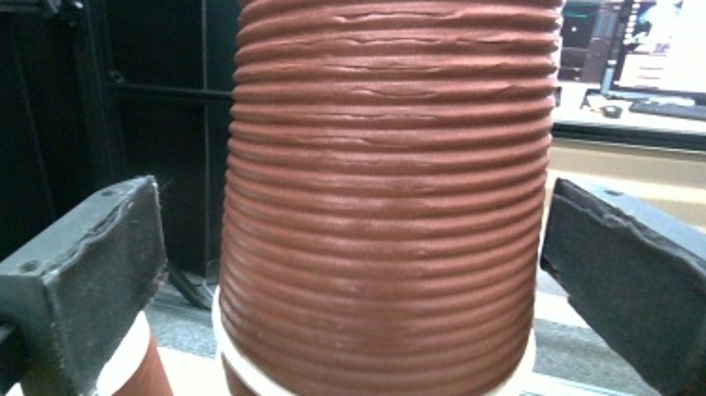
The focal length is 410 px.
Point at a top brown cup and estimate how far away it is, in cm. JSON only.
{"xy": [391, 161], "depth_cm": 7.2}
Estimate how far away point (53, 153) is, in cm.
119.1
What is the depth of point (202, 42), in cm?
120.7
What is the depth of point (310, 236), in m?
0.077
